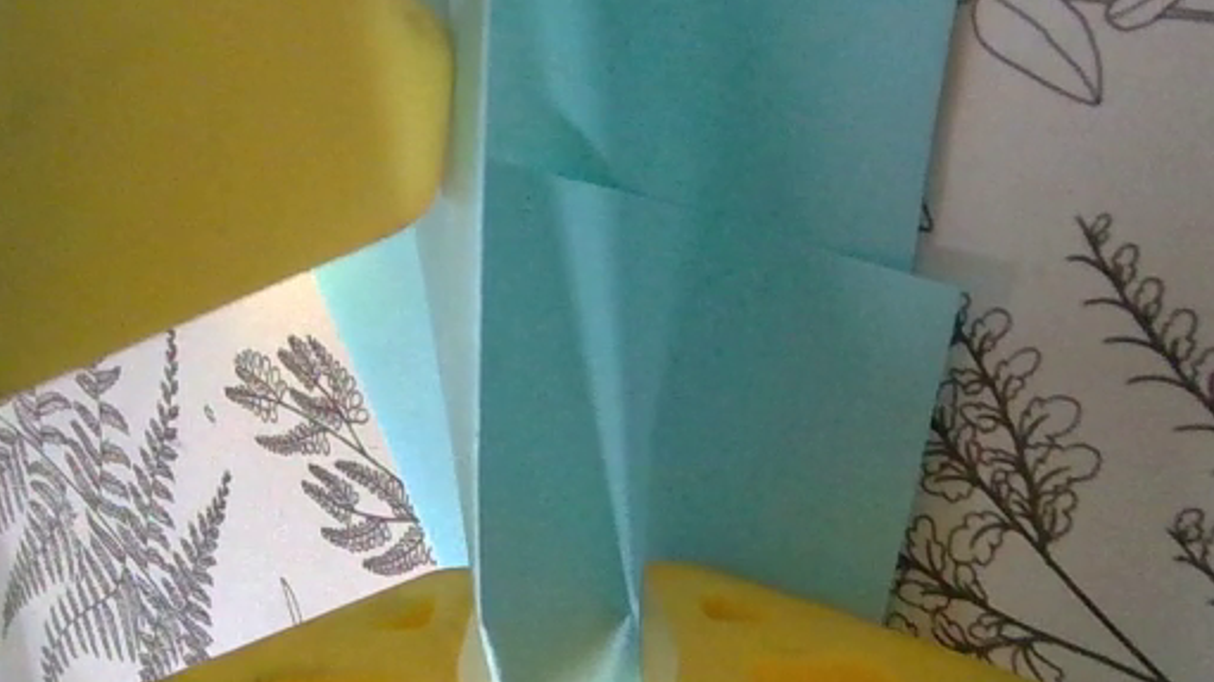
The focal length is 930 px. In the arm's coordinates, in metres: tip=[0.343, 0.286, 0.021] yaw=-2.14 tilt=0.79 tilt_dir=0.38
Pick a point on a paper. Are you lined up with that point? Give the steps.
Paper: at (740, 43)
Spot straight below the gripper: (567, 609)
Gap right in the image ≈ 0.019 m
Gap up in the image ≈ 0.054 m
Image right, in the arm's axes = (cos(yaw), sin(yaw)) = (cos(-2.14), sin(-2.14)) = (-0.539, -0.842)
Image up, in the arm's axes = (-sin(yaw), cos(yaw)) = (0.842, -0.539)
Move = gap right × image right + gap up × image up = 0.019 × (-0.539, -0.842) + 0.054 × (0.842, -0.539) = (0.035, -0.045) m
Target = tip + move = (0.343, 0.286) + (0.035, -0.045) = (0.378, 0.241) m
Length of the move = √(0.035² + (-0.045)²) = 0.057 m
Lined up (within 0.02 m)? 0.057 ≥ 0.02, so no
